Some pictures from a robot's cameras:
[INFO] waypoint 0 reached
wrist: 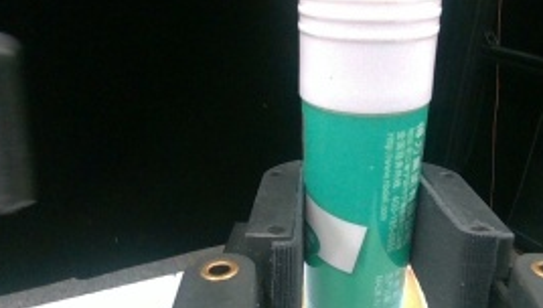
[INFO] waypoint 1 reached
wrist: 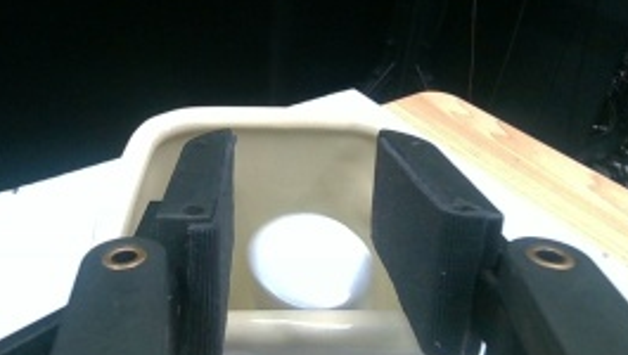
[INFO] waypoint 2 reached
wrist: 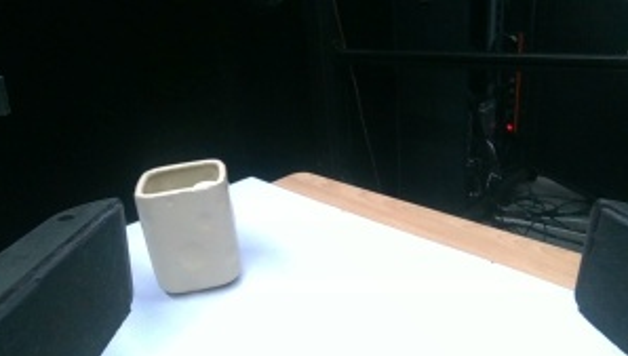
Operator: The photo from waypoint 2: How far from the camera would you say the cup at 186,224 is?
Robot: Approx. 411 mm.
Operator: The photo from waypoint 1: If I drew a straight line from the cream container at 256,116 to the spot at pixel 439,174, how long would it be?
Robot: Approx. 82 mm.
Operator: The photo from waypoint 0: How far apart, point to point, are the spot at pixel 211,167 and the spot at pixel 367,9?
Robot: Approx. 1120 mm.
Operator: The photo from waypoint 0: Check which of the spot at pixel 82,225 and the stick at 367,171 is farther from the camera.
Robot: The spot at pixel 82,225.
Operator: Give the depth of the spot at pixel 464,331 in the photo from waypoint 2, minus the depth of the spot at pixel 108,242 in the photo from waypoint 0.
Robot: -760 mm.
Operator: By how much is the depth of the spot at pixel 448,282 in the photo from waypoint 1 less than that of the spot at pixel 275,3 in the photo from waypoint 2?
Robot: 1389 mm.
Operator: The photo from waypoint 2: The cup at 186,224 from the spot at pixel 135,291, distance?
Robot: Approx. 103 mm.
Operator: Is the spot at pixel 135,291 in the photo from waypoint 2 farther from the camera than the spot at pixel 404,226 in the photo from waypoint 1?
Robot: Yep.
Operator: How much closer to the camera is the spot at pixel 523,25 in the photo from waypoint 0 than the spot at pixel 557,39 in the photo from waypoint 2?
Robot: 714 mm.
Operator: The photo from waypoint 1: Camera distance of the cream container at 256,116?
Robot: Approx. 160 mm.
